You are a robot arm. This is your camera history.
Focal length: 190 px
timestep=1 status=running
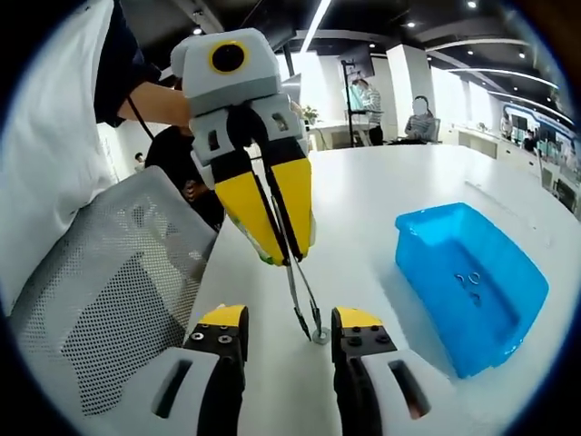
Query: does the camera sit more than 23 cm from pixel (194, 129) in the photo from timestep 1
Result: no
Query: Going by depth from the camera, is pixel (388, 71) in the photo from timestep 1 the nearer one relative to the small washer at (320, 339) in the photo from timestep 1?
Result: no
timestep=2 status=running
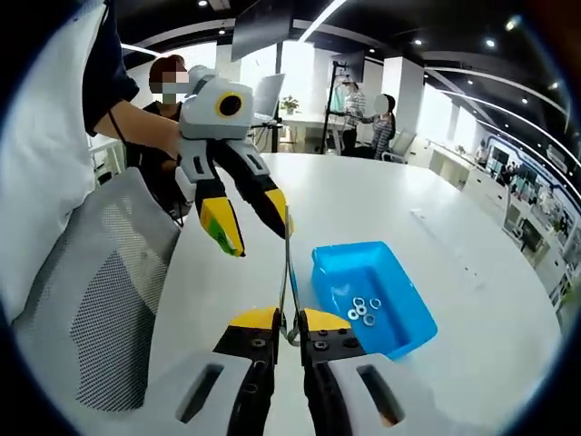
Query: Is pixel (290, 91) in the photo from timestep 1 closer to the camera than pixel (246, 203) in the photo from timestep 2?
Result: no
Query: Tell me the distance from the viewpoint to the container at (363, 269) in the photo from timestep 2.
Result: 28.8 cm
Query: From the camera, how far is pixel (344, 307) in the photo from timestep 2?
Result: 23.5 cm
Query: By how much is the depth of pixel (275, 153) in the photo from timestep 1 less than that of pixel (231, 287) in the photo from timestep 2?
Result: 15.0 cm
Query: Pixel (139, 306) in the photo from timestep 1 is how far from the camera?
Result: 14.4 cm
